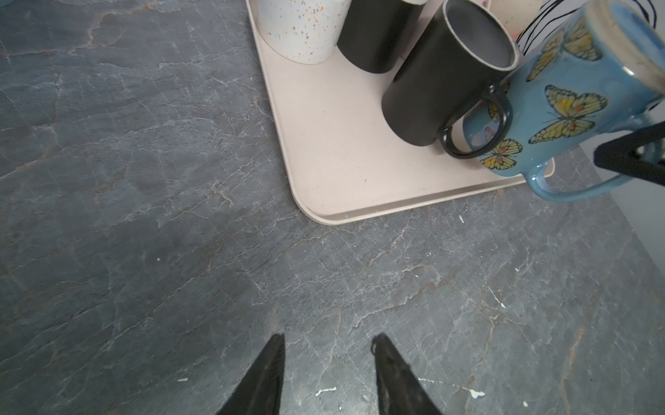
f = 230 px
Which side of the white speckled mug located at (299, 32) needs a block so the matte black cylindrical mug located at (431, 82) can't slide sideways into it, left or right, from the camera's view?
Right.
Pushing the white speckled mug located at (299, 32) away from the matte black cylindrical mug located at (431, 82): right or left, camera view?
Left.
